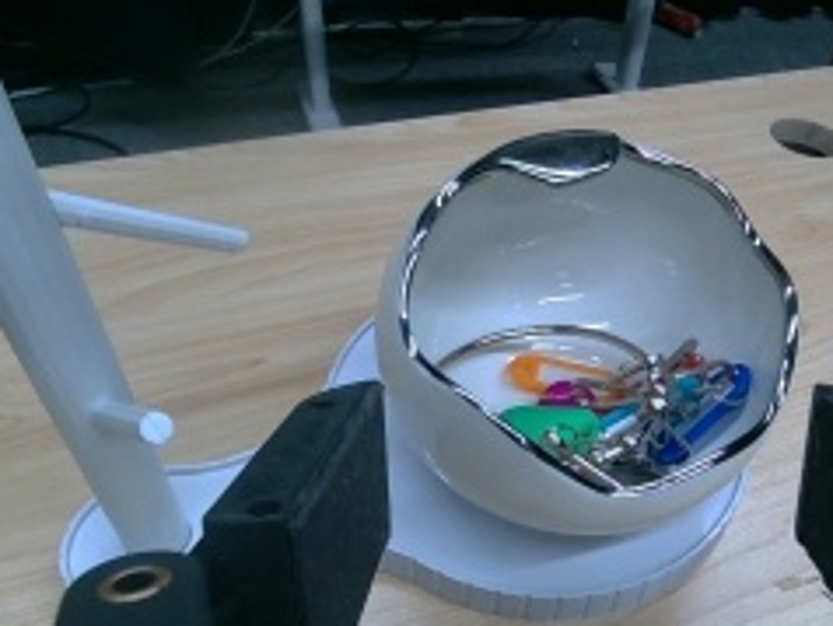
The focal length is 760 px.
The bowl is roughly 12.2 cm across.
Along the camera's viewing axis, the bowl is 29.8 cm out.
